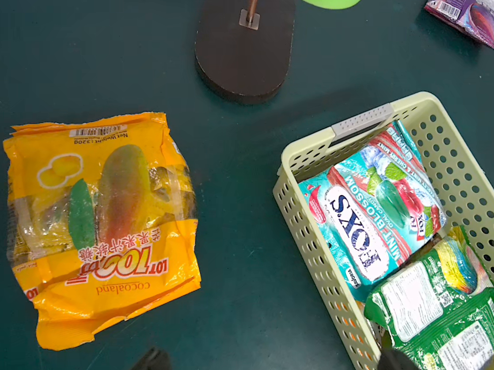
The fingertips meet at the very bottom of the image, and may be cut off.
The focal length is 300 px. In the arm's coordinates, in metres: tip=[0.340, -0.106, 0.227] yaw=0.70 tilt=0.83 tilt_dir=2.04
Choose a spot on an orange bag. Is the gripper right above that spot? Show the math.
Orange bag: at (101, 191)
Going straight down, the gripper lands at: (222, 327)
Error right in the picture ≈ -0.110 m
Error up in the picture ≈ 0.104 m
Picture right, in the arm's axes = (cos(yaw), sin(yaw)) = (cos(0.70), sin(0.70)) = (0.765, 0.644)
Picture up, in the arm's axes = (-sin(yaw), cos(yaw)) = (-0.644, 0.765)
Move = error right · picture right + error up · picture up = -0.110 · (0.765, 0.644) + 0.104 · (-0.644, 0.765) = (-0.151, 0.009) m
Target = tip + move = (0.340, -0.106) + (-0.151, 0.009) = (0.189, -0.097) m
Distance to move = √((-0.151)² + 0.009²) = 0.151 m
Lined up (within 0.02 m)? 0.151 ≥ 0.02, so no
